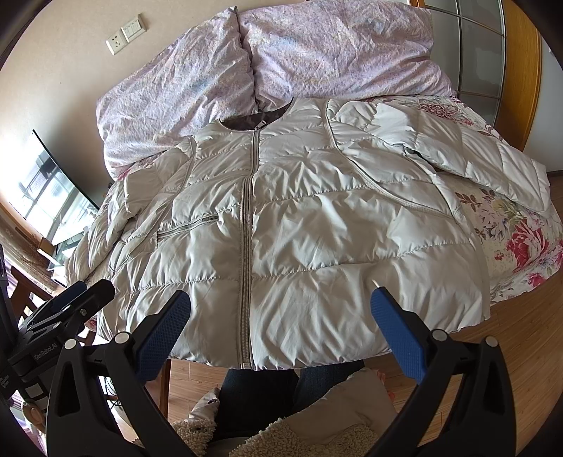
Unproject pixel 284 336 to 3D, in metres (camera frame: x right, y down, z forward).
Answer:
(0.004, 0.100, 0.186)

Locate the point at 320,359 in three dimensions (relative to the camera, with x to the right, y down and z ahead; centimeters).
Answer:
(3.6, 11.8, 17.0)

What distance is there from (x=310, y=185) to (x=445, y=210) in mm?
191

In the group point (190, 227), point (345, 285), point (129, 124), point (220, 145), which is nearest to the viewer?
point (345, 285)

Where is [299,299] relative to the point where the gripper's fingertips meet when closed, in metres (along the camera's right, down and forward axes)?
(0.018, 0.032, 0.076)

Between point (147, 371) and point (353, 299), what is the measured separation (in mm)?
179

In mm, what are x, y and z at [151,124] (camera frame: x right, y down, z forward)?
(-371, -301, 494)

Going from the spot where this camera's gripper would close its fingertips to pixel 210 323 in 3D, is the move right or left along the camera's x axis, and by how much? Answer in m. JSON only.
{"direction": "left", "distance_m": 0.074}

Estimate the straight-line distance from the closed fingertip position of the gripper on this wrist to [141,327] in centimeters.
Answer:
8.3

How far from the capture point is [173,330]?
0.286 feet

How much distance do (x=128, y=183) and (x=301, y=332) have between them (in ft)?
1.497

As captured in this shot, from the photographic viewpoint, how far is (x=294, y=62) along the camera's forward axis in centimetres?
41.8

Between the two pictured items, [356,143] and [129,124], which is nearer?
[356,143]

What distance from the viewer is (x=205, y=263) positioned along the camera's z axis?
0.836 feet

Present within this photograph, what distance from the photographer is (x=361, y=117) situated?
14.74 inches

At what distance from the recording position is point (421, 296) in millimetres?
170

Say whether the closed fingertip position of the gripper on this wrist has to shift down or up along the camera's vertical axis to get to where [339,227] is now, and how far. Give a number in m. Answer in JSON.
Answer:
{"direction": "up", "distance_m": 0.039}

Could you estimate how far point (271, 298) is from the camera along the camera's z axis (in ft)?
0.705

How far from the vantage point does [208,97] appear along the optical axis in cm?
45.4

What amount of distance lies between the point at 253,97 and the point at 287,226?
0.407m

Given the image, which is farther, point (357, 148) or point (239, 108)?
point (239, 108)

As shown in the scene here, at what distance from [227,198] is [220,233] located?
0.058 meters

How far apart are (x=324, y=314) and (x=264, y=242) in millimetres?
120

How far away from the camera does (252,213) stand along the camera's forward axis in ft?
0.957

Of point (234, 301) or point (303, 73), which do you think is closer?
point (234, 301)

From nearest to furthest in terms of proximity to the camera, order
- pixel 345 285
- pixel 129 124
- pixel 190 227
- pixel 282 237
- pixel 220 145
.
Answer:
pixel 345 285
pixel 282 237
pixel 190 227
pixel 220 145
pixel 129 124

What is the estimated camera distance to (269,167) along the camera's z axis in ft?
1.121
